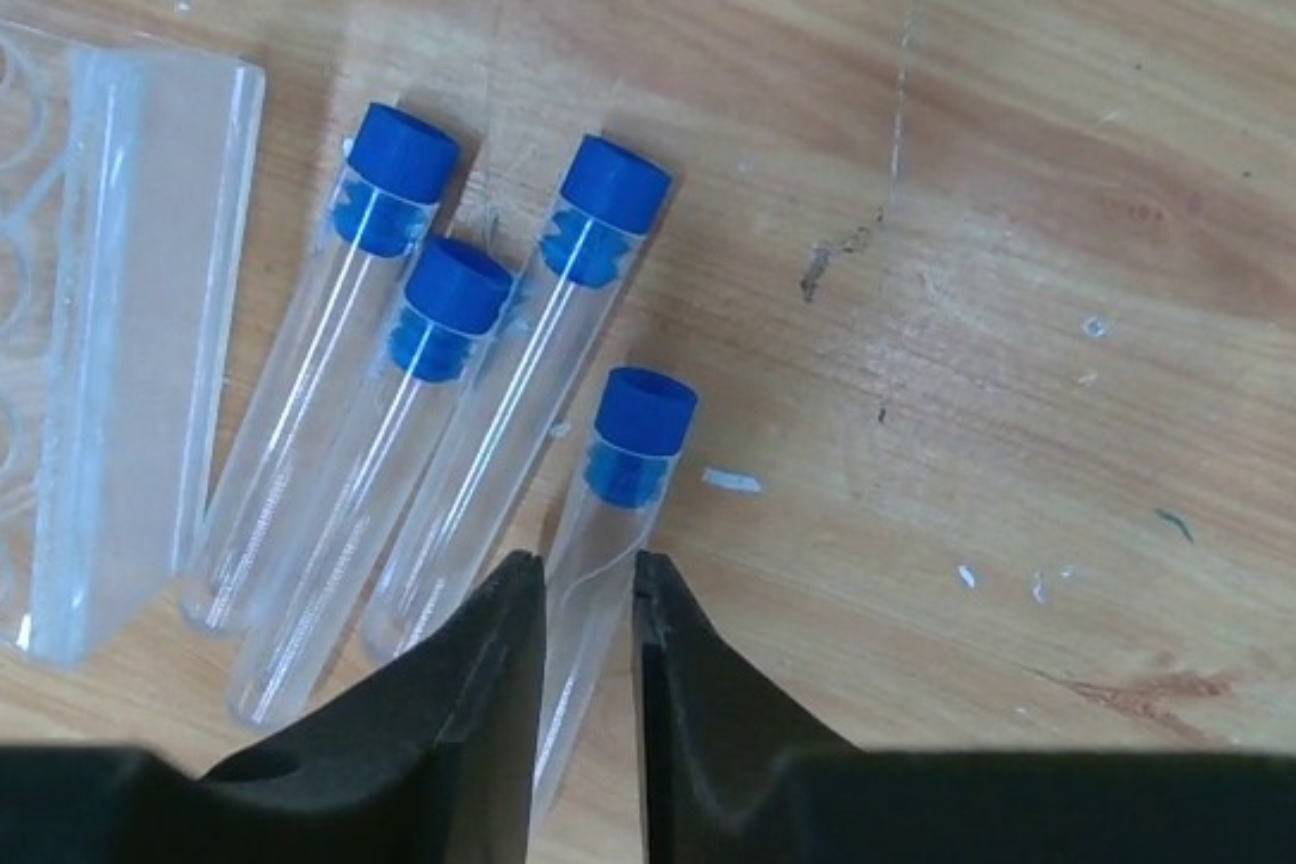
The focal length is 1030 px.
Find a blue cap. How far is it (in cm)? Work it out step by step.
Location: (614, 187)
Opposite edges: (571, 164), (659, 206)
Apparent size = sqrt((659 - 571)^2 + (206 - 164)^2) = 98 px
Actual size ≈ 1.2 cm
Distance = focal length * actual size / apparent size = 1030 * 1.2 / 98 = 12.6 cm
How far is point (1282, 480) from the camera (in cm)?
14.4
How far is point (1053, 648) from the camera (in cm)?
15.5
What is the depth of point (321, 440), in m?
0.149
